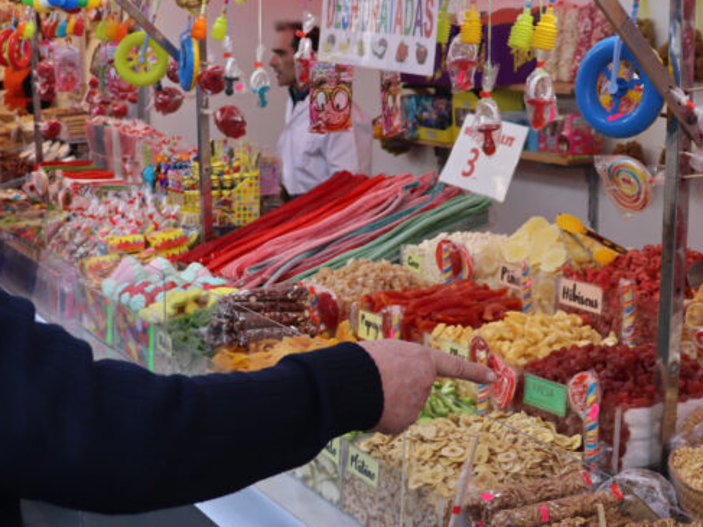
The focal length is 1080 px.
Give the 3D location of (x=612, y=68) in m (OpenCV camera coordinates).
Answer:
(0.49, -0.37, 2.11)

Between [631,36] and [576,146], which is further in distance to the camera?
[576,146]

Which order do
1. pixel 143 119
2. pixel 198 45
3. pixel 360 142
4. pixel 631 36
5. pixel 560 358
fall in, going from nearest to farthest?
pixel 631 36, pixel 560 358, pixel 198 45, pixel 360 142, pixel 143 119

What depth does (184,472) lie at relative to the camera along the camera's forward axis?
1.12m

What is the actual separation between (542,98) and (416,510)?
1.06 metres

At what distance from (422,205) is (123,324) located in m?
1.27

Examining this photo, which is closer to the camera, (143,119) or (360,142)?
(360,142)

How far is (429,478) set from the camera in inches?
81.0

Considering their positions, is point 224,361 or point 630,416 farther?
point 224,361

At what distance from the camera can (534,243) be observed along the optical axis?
3.25m

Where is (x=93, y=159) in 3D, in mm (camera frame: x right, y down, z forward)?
(-1384, -558, 5681)

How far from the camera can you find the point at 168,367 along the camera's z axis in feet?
9.62

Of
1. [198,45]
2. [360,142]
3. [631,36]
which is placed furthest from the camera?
[360,142]

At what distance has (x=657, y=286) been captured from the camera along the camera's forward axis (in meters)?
2.71

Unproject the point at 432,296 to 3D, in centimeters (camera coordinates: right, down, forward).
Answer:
(21, 9, 290)

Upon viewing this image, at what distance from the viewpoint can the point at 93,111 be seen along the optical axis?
586 cm

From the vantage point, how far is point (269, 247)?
375 centimetres

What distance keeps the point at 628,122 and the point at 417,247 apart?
1.52m

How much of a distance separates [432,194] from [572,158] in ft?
8.96

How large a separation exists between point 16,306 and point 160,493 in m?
0.25

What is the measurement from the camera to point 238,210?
4270 mm

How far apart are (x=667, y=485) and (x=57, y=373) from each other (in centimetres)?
139

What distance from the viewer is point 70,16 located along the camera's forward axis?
16.3ft
